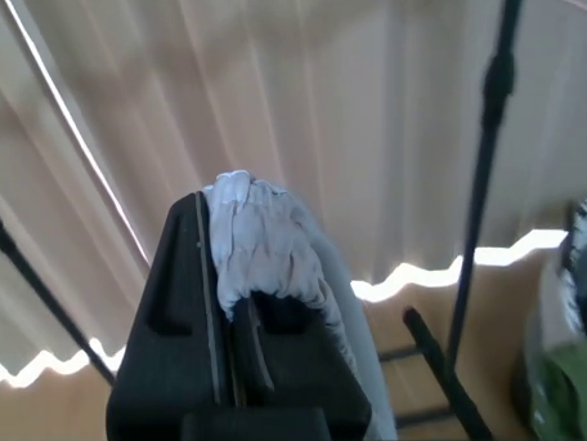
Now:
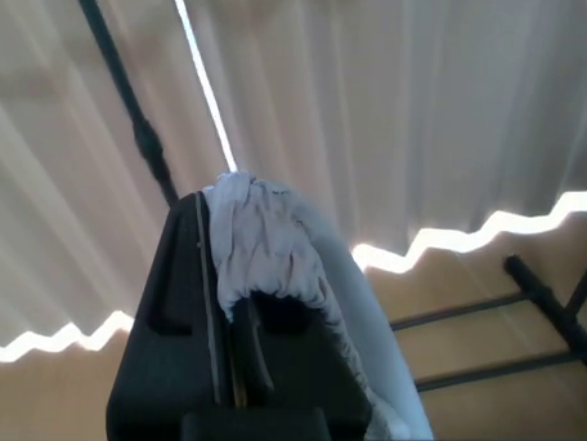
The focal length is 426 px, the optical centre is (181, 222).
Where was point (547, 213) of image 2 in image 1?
[446, 267]
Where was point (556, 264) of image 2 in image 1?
[451, 318]
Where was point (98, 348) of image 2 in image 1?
[25, 385]
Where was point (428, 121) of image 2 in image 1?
[313, 183]
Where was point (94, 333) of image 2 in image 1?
[21, 372]
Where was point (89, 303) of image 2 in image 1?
[15, 343]
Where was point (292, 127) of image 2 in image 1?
[182, 187]
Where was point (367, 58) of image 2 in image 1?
[242, 128]
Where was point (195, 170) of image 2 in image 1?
[95, 224]
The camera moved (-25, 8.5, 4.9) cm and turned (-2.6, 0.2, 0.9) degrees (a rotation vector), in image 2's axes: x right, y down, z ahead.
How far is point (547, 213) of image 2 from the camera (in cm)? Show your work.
Match in image 1: (446, 267)
Lens distortion: small
Without the rotation = (446, 267) rotated by (2.6, -0.2, -0.9) degrees = (444, 243)
Parallax in x = 444 − 547 = -103 px
Pixels from centre = 444 − 181 = 263 px
Depth = (focal length × move right − pixels from centre × move ahead) / parallax = (426 × (-25) − 263 × 4.9) / (-103) = (-10650 − 1288.7) / (-103) = -11938.7 / (-103) = 115.9 cm
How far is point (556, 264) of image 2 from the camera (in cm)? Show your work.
Match in image 1: (451, 318)
Lens distortion: small
Without the rotation = (451, 318) rotated by (2.6, -0.2, -0.9) degrees = (448, 294)
Parallax in x = 448 − 556 = -108 px
Pixels from centre = 448 − 181 = 267 px
Depth = (focal length × move right − pixels from centre × move ahead) / parallax = (426 × (-25) − 267 × 4.9) / (-108) = (-10650 − 1308.3) / (-108) = -11958.3 / (-108) = 110.7 cm
